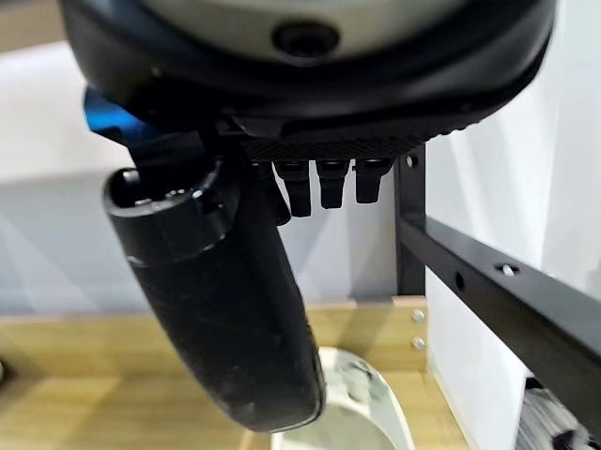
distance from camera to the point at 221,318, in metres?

I'd estimate 0.066 metres.

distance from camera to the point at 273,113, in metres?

I'd estimate 0.050 metres.

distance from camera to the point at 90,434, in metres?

I'd estimate 0.335 metres.

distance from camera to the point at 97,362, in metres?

I'd estimate 0.401 metres.

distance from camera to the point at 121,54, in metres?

I'd estimate 0.043 metres.

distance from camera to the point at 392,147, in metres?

I'd estimate 0.070 metres.

